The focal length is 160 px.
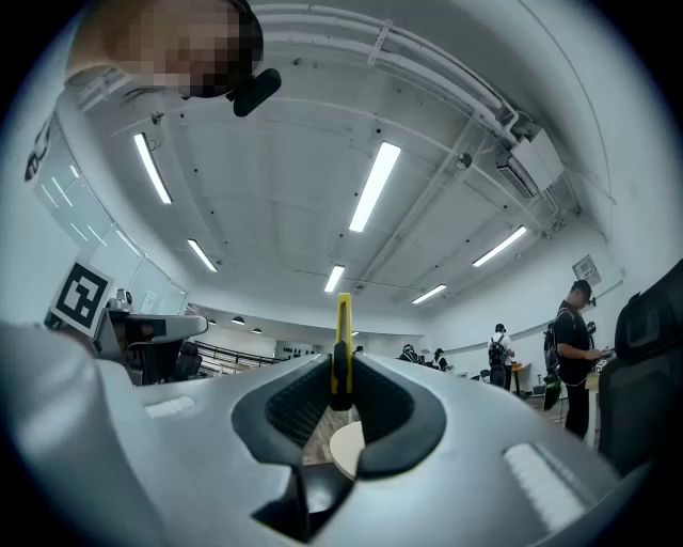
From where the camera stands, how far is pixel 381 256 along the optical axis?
3749mm

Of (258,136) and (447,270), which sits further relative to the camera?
(447,270)

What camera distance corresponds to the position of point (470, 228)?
8.970 ft

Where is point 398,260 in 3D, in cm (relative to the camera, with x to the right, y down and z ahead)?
(139.4, -32.1, 385.8)

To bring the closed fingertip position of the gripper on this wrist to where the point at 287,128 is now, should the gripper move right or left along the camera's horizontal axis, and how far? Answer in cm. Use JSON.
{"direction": "left", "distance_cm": 75.2}

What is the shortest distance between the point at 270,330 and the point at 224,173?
6.392 m

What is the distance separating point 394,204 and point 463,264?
266.0 cm

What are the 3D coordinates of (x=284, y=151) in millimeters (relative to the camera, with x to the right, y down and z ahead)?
(-876, -1844, 2017)

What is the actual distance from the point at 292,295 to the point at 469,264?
514.8 cm

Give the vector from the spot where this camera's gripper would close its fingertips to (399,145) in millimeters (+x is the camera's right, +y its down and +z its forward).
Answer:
(815, -1848, 1745)

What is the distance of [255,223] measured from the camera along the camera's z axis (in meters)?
3.268

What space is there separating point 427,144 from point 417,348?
6531mm

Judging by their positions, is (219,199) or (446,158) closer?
(446,158)

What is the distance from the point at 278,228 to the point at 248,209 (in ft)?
2.461

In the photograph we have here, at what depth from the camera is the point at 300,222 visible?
3.254 meters

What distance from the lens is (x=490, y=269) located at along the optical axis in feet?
11.192

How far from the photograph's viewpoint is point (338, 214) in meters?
3.018

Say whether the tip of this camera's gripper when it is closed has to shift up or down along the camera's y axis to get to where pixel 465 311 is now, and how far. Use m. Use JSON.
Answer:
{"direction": "down", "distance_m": 1.124}

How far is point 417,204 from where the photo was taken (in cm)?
244.8

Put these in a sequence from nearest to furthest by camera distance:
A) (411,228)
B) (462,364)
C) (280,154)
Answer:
(280,154)
(411,228)
(462,364)

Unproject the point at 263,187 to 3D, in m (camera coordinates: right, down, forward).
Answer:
(-1.423, -1.538, 2.524)

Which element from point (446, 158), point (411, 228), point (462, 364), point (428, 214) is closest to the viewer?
point (446, 158)

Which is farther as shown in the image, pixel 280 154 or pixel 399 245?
pixel 399 245

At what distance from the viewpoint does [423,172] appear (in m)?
2.105

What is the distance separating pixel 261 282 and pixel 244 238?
160.9 cm

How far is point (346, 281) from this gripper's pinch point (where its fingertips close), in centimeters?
489.9

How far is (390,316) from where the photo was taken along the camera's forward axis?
18.206 feet
